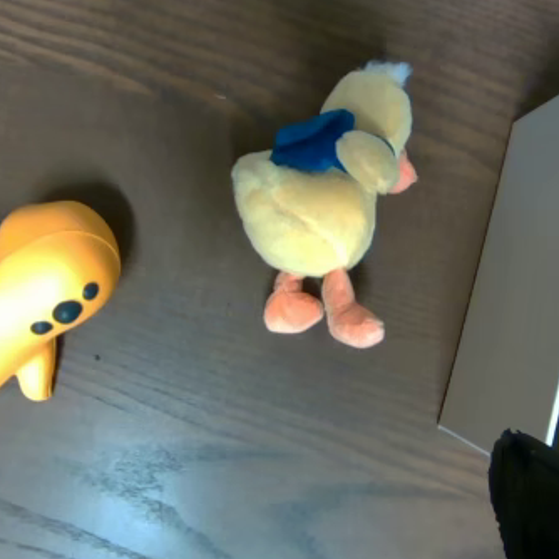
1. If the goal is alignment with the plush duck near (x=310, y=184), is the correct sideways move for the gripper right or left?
right
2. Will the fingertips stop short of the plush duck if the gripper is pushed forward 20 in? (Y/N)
N
